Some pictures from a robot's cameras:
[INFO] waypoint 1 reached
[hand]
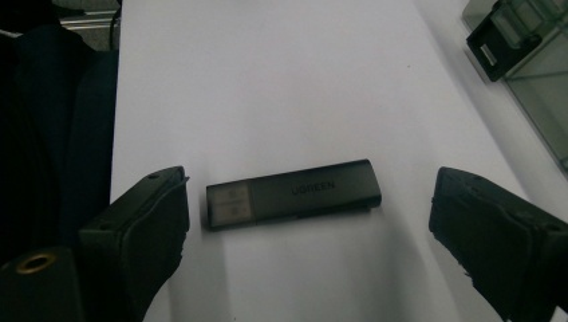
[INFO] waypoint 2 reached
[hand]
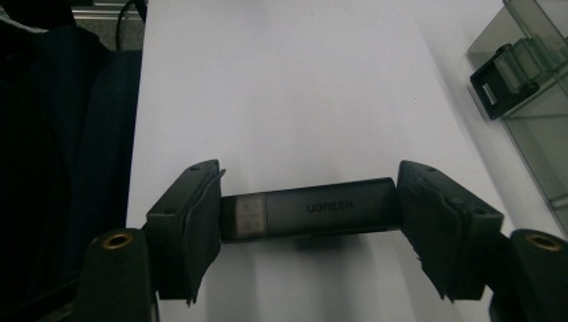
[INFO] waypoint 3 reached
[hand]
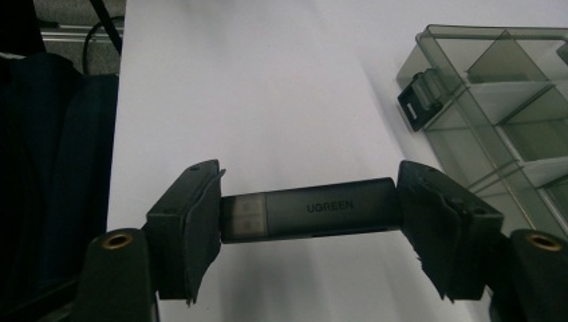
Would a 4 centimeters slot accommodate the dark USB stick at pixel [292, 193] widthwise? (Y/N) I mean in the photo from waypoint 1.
Y.

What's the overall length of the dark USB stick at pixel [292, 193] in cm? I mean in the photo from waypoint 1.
Approx. 6.2 centimeters.

